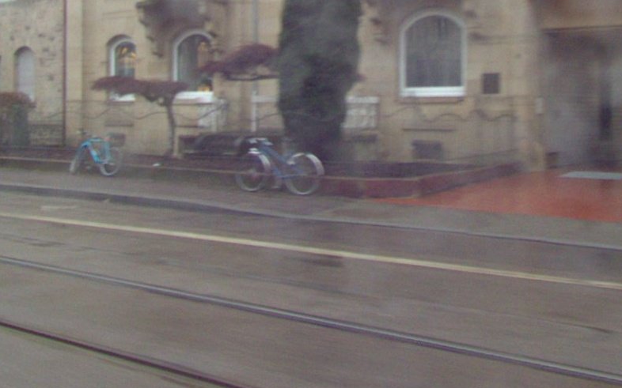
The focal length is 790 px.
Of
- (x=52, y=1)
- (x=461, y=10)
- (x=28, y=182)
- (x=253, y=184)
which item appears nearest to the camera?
(x=253, y=184)

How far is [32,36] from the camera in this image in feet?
90.4

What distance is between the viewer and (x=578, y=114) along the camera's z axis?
2047 centimetres

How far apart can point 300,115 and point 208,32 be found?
845cm

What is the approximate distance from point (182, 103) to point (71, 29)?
18.4 feet

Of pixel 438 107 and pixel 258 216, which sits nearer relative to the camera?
pixel 258 216

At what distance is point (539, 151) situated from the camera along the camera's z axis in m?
17.6

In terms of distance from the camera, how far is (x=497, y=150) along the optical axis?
17.6m

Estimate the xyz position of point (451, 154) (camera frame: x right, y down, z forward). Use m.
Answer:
(3.23, -0.89, 18.24)

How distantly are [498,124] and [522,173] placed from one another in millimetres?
1376

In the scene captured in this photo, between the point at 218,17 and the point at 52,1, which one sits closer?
the point at 218,17

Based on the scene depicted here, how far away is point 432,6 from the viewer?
18.3 meters

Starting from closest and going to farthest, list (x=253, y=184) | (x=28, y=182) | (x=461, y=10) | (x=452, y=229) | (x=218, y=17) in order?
(x=452, y=229)
(x=253, y=184)
(x=28, y=182)
(x=461, y=10)
(x=218, y=17)

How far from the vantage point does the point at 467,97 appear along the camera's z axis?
1810 cm

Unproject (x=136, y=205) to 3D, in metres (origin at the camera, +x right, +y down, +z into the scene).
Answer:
(-2.94, 0.19, 13.38)

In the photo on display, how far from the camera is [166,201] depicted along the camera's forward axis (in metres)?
13.5

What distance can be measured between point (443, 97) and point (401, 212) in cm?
707

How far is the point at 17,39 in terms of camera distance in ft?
92.4

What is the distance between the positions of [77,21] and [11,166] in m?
8.80

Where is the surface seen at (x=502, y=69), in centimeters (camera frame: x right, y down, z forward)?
(424, -268, 1744)

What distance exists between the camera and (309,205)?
13.2 metres

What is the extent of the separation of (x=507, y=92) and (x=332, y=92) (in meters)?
5.18

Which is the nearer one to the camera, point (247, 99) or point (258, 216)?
point (258, 216)
